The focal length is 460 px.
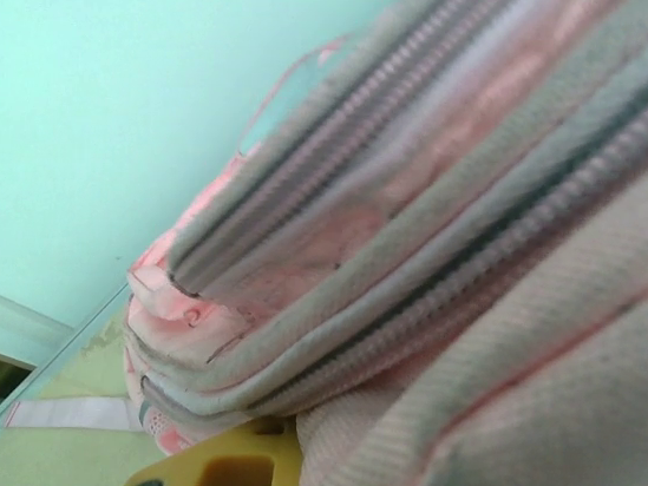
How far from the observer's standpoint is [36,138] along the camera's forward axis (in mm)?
409

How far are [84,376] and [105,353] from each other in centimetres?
2.9

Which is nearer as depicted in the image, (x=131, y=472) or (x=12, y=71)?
(x=131, y=472)

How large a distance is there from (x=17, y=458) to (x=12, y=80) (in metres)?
0.33

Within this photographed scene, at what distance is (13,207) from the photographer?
428 mm

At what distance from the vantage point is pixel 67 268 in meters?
0.49

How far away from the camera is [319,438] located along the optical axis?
0.07 meters

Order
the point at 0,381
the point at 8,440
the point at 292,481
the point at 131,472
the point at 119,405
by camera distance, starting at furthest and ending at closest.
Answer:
1. the point at 0,381
2. the point at 8,440
3. the point at 119,405
4. the point at 131,472
5. the point at 292,481

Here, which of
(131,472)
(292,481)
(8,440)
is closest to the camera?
(292,481)

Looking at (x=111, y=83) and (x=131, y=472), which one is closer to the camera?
(x=131, y=472)

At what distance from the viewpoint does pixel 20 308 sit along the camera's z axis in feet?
1.59

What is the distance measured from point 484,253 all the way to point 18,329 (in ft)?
1.87

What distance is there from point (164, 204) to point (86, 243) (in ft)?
0.30

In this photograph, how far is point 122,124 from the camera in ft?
1.46

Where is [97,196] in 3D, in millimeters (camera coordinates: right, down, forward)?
(-233, -48, 466)

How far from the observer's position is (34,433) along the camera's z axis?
1.308 feet

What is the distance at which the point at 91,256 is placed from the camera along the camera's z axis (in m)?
0.49

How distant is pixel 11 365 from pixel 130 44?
15.08 inches

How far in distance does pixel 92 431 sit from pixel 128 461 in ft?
0.18

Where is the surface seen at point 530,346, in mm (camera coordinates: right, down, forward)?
(23, 12, 52)

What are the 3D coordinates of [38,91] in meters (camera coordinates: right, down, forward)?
(-0.247, -0.131, 0.391)

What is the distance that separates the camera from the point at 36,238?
454 millimetres

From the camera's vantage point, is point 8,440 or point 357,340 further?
point 8,440
